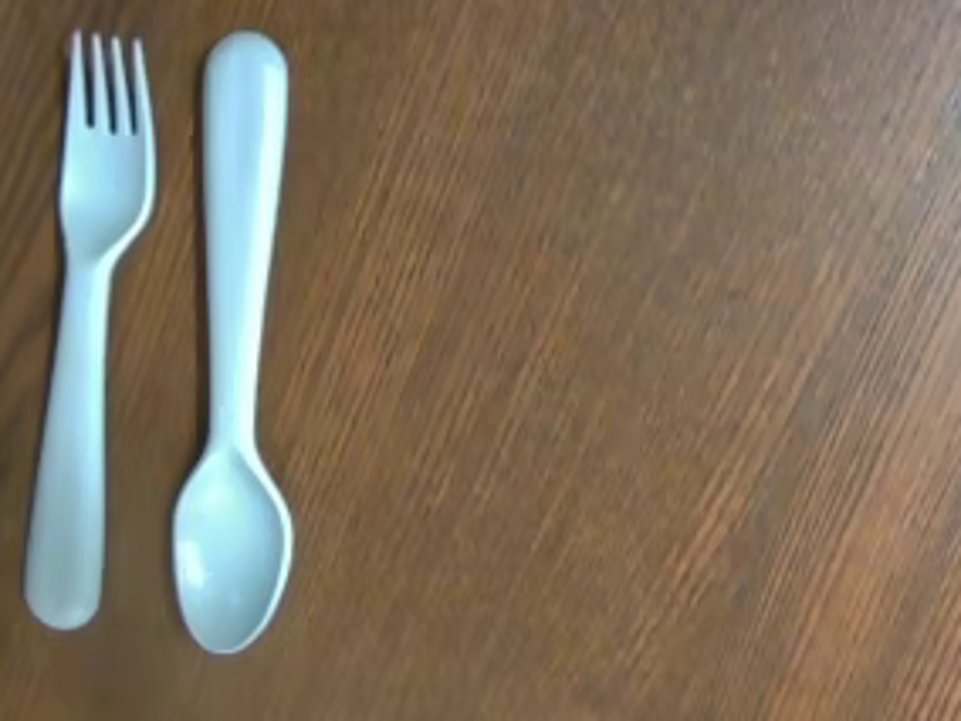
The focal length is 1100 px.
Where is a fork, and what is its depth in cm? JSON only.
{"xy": [106, 198], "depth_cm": 29.0}
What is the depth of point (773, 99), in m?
0.268
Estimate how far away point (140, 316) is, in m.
0.298
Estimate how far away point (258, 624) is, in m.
0.302
